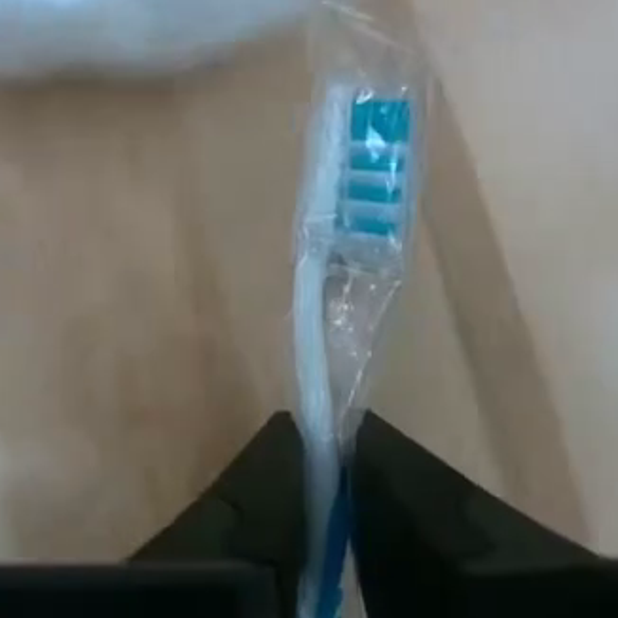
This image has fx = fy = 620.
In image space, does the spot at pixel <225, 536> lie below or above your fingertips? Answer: below
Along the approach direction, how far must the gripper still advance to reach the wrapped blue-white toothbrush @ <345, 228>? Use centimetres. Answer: 1.8
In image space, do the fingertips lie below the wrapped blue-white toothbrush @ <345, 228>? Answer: yes
